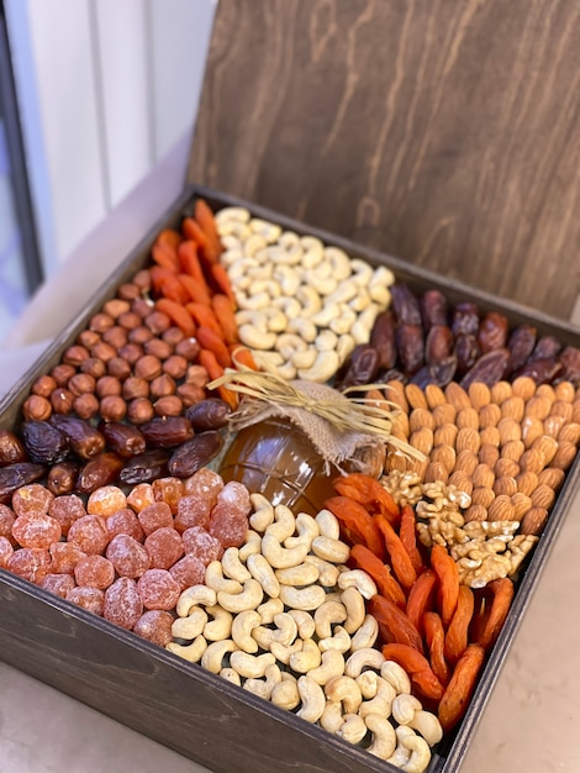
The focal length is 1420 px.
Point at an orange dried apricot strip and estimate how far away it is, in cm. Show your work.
Position in the image: (460, 687)
Edges: (443, 730), (478, 645)
Apparent span = √((478 − 443)² + (730 − 645)²) = 92 px
Physical span ≈ 4.6 cm
Distance = focal length × physical span ÷ apparent span = 1420 × 4.6 ÷ 92 = 71.0 cm
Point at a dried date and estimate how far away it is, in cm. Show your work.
Position in the image: (195, 453)
Edges: (169, 473), (220, 435)
Apparent span = √((220 − 169)² + (473 − 435)²) = 64 px
Physical span ≈ 3.5 cm
Distance = focal length × physical span ÷ apparent span = 1420 × 3.5 ÷ 64 = 77.7 cm
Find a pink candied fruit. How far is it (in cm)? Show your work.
Position in the image: (36, 530)
Edges: (12, 529), (61, 531)
Apparent span = √((61 − 12)² + (531 − 529)²) = 49 px
Physical span ≈ 2.5 cm
Distance = focal length × physical span ÷ apparent span = 1420 × 2.5 ÷ 49 = 72.4 cm
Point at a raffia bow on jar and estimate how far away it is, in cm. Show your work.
Position in the image: (302, 436)
Edges: (231, 429), (421, 453)
Apparent span = √((421 − 231)² + (453 − 429)²) = 192 px
Physical span ≈ 10.8 cm
Distance = focal length × physical span ÷ apparent span = 1420 × 10.8 ÷ 192 = 79.9 cm
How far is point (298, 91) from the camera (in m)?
0.94
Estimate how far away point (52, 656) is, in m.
0.73
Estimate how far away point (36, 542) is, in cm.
74.3
